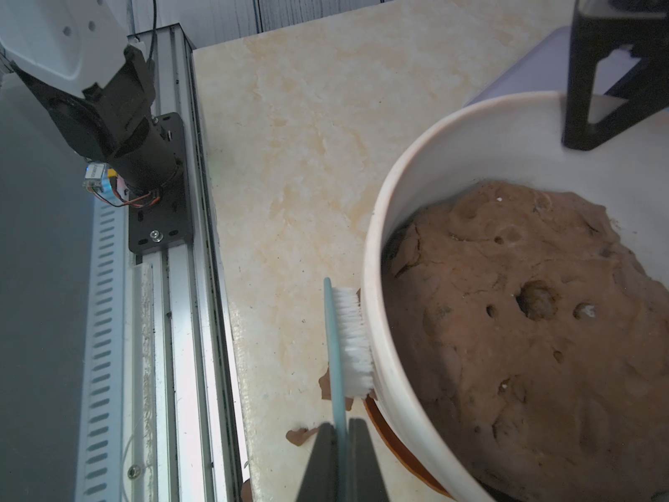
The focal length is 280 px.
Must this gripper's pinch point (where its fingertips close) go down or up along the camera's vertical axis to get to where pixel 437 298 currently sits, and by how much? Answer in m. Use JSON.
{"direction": "up", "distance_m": 0.029}

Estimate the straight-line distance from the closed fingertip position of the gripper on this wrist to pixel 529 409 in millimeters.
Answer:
104

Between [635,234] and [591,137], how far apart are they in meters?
0.070

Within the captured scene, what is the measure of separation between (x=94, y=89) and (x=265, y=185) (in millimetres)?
170

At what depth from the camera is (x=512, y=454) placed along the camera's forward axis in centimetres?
12.8

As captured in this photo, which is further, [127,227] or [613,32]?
[127,227]

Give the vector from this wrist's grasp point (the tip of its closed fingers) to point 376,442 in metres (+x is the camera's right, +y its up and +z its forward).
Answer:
(0.035, -0.100, 0.144)

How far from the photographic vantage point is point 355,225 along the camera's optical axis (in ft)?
1.067

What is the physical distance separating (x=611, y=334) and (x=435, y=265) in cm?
9.5

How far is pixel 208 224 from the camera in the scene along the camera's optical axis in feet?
1.169

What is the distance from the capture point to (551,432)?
13.0cm

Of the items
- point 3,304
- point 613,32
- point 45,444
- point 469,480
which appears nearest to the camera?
point 469,480

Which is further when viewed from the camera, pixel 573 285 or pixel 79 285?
pixel 79 285

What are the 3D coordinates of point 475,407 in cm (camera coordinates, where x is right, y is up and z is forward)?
(7.0, -7.3, 13.7)

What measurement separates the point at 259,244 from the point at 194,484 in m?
0.216

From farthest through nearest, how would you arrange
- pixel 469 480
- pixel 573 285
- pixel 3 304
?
1. pixel 3 304
2. pixel 573 285
3. pixel 469 480

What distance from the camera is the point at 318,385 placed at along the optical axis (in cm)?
25.9

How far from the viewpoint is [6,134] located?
42.5 cm

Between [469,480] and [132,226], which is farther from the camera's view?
[132,226]

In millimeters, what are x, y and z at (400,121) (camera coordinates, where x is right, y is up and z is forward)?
(89, 160, 382)

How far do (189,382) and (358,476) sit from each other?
260 mm

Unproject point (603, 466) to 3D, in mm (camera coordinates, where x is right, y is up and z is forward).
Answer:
(124, -92, 124)

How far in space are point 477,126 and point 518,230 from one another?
0.066 meters

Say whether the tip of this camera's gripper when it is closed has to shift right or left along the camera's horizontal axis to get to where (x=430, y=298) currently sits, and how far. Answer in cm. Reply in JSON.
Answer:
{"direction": "right", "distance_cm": 5.5}

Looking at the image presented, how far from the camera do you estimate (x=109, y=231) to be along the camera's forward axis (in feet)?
1.132

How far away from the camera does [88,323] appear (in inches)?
11.83

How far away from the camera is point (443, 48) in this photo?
432 millimetres
